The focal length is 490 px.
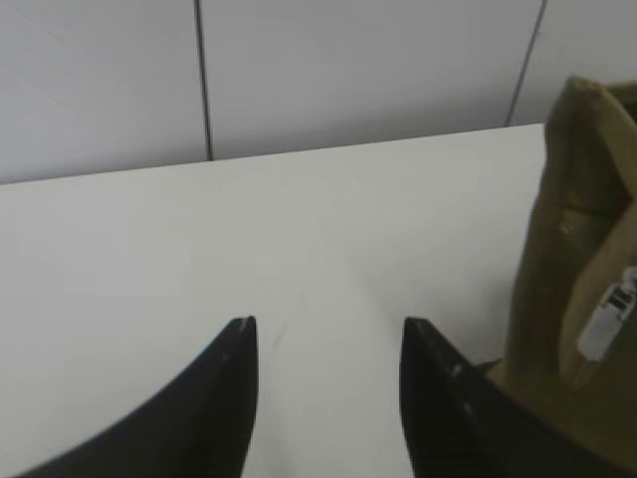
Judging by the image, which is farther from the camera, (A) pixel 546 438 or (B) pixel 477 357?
(B) pixel 477 357

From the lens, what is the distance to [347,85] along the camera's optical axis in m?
0.509

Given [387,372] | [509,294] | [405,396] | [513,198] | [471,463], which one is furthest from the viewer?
[513,198]

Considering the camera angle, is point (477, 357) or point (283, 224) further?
point (283, 224)

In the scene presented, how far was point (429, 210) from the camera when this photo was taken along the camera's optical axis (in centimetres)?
41.8

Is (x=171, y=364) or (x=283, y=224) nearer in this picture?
(x=171, y=364)

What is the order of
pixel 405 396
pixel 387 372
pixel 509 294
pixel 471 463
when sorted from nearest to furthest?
pixel 471 463 → pixel 405 396 → pixel 387 372 → pixel 509 294

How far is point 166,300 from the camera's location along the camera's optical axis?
32.7 centimetres

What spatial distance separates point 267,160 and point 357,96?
4.87 inches

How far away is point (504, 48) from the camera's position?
1.784 ft

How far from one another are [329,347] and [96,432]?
13.3 cm

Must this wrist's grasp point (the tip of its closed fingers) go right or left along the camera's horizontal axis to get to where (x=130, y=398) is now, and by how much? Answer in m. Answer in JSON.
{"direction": "left", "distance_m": 0.104}

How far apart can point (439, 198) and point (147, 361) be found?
27.3 cm

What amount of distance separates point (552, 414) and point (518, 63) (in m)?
0.440

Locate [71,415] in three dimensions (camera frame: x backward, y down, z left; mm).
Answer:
(-259, 101, 129)

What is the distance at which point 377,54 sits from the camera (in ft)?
1.637

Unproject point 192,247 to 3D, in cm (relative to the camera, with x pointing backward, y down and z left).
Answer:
(-37.2, 1.9, 9.6)

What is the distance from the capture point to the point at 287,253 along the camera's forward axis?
36.9 cm

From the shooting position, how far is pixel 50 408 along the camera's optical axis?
261 millimetres

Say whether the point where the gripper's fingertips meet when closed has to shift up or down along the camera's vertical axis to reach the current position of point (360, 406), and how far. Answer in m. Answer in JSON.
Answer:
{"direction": "down", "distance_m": 0.068}

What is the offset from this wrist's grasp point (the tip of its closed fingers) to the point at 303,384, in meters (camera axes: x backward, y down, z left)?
(-0.156, 0.060, 0.011)

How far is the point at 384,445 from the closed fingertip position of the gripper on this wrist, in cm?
15.5

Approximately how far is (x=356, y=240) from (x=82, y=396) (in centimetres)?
21.2

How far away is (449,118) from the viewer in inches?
22.69

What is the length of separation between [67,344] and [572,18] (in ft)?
1.906

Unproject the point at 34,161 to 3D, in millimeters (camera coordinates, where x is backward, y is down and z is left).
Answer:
(-444, -55, 255)

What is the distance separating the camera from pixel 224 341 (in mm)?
103
